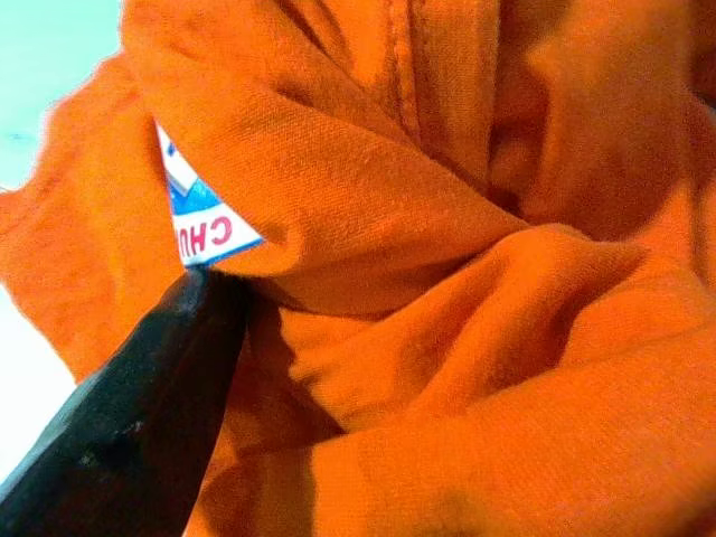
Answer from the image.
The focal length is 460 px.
the spot at (374, 416) depth value	8.1 cm
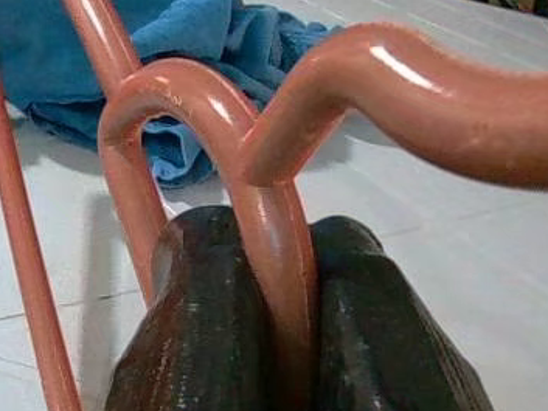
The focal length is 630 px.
the spot at (314, 307) depth value	7.2 cm
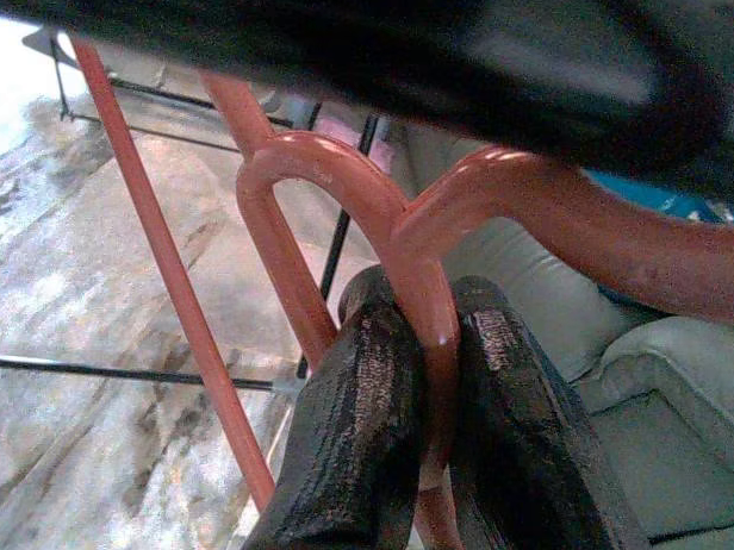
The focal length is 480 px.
the spot at (10, 272) depth value	84.0 cm
